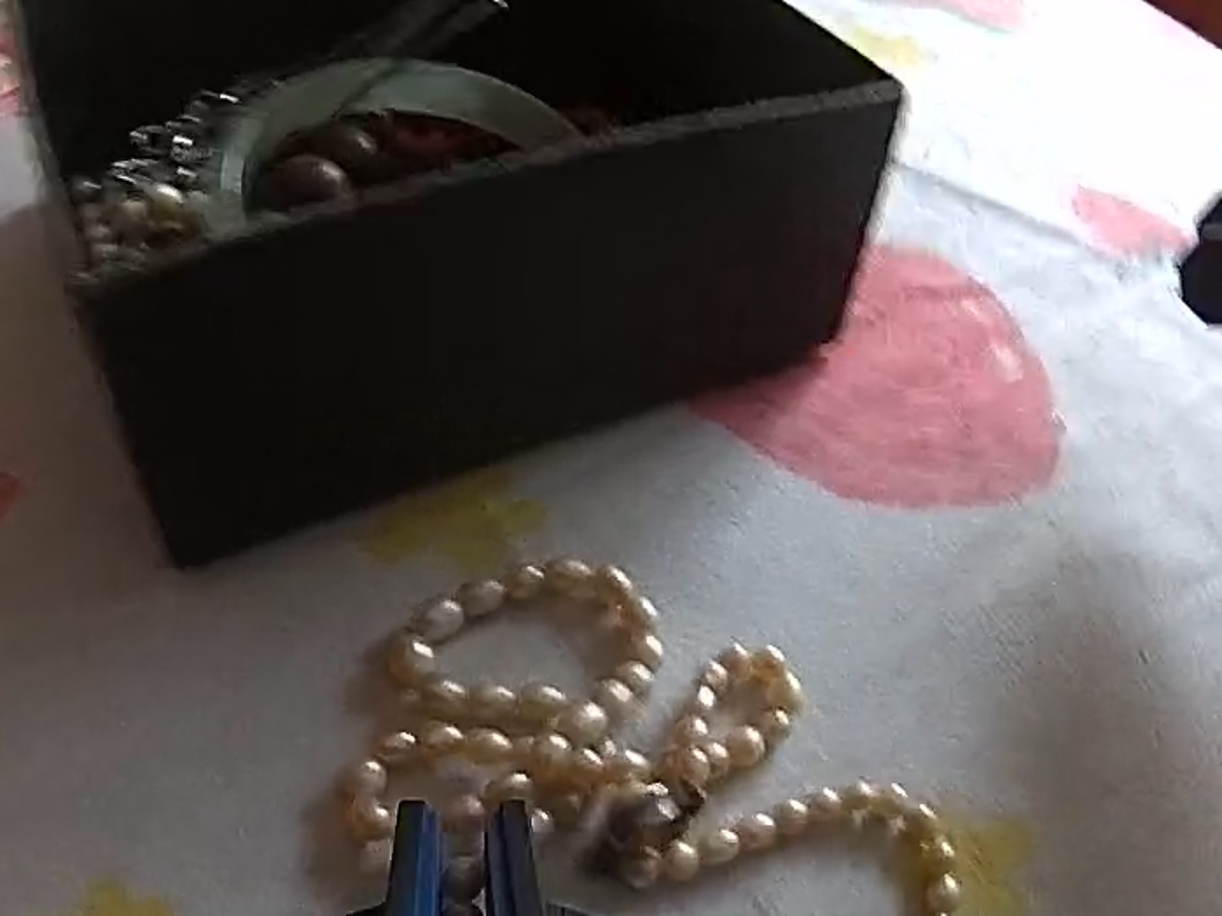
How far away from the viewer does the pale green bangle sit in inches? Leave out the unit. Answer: 6.9
